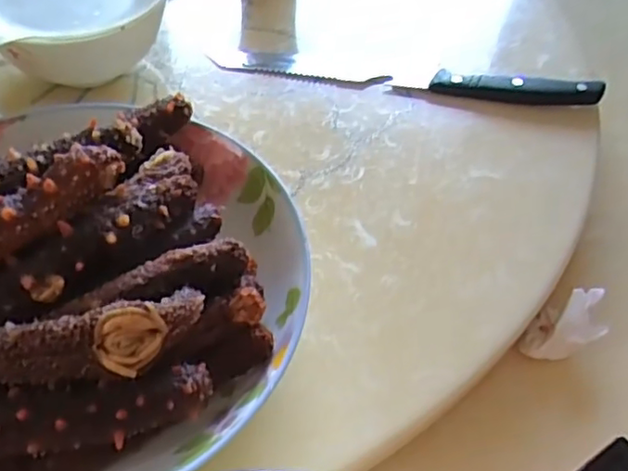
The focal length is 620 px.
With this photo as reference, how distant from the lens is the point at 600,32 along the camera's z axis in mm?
498

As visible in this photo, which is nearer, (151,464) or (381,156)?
(151,464)

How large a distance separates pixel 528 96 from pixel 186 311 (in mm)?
263

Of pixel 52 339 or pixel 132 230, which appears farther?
pixel 132 230

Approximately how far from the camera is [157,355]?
0.211 meters

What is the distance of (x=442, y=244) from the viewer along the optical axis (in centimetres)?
31.4

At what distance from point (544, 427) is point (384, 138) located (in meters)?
0.173

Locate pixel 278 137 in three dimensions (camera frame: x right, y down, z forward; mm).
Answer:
(-20, -56, 353)

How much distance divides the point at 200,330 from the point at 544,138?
0.239 m

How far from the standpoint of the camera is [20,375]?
0.199 metres

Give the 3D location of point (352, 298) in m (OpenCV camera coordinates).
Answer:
(0.018, 0.029, 0.292)

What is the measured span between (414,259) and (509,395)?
8.1 cm

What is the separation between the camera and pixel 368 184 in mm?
336

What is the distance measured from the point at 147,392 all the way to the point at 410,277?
0.143 m

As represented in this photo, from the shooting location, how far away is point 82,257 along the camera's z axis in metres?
0.223

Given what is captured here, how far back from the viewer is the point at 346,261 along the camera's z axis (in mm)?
305

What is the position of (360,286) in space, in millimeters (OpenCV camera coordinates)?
(22, 24, 297)

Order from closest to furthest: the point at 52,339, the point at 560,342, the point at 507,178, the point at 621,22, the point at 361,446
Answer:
the point at 52,339 → the point at 361,446 → the point at 560,342 → the point at 507,178 → the point at 621,22

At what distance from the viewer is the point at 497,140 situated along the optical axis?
0.364 meters

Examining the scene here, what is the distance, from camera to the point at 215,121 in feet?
1.177

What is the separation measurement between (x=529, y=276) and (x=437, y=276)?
0.147 ft

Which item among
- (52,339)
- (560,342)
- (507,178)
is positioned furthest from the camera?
(507,178)

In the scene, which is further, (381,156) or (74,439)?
(381,156)
